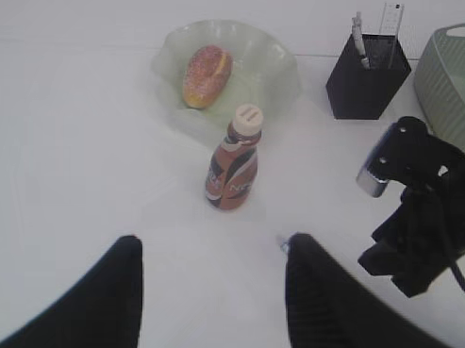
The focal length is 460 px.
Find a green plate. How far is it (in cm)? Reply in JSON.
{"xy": [268, 67], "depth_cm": 73.0}
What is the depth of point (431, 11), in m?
0.897
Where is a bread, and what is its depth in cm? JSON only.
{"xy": [207, 76], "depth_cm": 66.0}
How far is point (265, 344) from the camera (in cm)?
50.9
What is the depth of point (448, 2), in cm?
92.1
